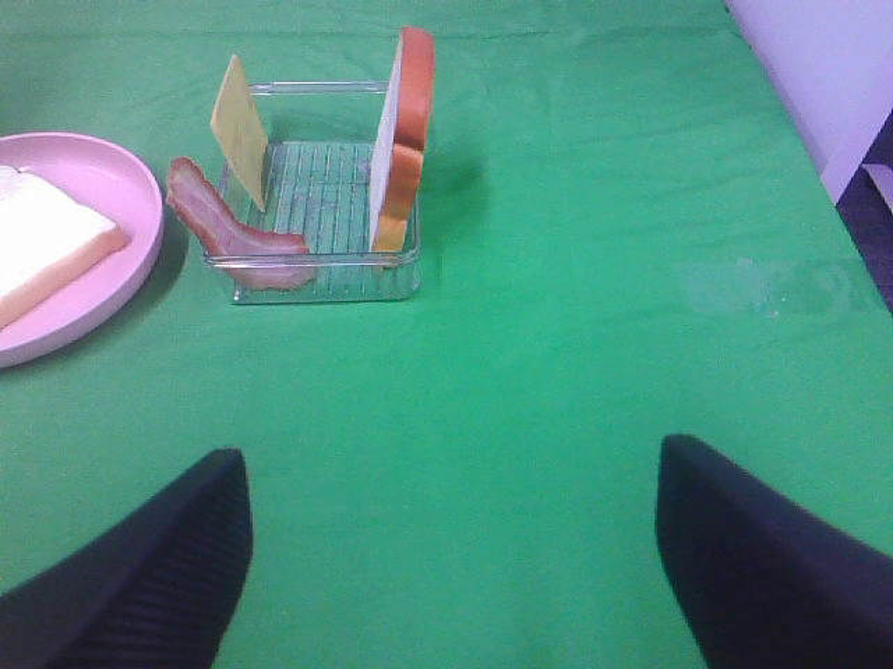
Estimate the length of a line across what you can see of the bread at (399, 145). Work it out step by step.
Physical span ≈ 13.9 cm
Endpoints: (382, 250), (419, 30)
Span in pixels = √((419 - 382)² + (250 - 30)²) = 223 px
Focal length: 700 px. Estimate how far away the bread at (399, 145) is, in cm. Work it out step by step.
Depth = focal length × physical span / span in pixels = 700 × 13.9 / 223 = 43.6 cm
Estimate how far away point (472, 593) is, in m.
0.345
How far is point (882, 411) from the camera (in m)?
0.416
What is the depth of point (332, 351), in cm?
43.8
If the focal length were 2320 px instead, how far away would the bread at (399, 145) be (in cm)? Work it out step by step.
Depth = focal length × physical span / span in pixels = 2320 × 13.9 / 223 = 144.6 cm
